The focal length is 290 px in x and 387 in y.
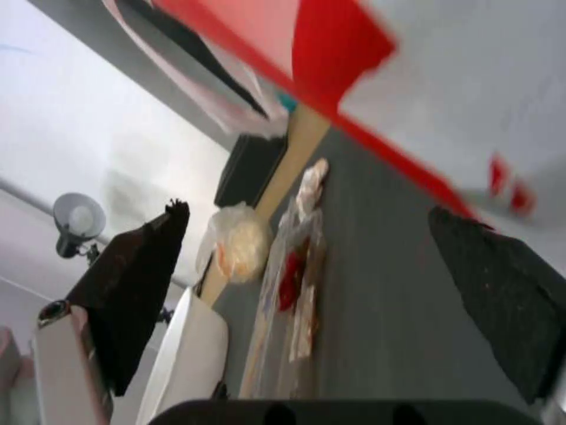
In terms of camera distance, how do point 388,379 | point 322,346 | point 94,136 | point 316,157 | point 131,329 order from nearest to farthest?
point 131,329 < point 388,379 < point 322,346 < point 316,157 < point 94,136

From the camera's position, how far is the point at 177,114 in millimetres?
790

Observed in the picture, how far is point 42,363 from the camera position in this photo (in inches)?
2.50

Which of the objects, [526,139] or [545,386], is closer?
[545,386]

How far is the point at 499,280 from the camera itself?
0.279 ft

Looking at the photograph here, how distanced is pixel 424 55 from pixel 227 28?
0.252ft

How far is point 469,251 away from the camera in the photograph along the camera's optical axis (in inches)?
3.89

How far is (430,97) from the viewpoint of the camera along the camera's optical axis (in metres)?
0.097

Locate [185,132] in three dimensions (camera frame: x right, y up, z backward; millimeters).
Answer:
(-280, 169, -811)

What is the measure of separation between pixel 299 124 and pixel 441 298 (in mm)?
489

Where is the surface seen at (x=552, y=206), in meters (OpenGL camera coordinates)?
(0.096, 0.001, -0.102)

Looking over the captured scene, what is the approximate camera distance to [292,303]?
355 mm

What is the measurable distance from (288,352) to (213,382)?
20.4cm

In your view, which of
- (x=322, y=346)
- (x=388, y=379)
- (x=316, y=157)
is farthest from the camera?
(x=316, y=157)

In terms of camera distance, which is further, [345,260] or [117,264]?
[345,260]

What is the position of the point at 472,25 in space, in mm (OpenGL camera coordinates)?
(54, 40, -81)

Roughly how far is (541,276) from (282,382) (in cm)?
30.1

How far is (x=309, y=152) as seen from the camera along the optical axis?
1.726 feet

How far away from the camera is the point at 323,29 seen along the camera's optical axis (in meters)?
0.099

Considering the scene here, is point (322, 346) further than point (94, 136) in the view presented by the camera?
No

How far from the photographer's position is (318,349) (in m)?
0.301

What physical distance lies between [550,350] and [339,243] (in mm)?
266

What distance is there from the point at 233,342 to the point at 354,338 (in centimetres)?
30.5
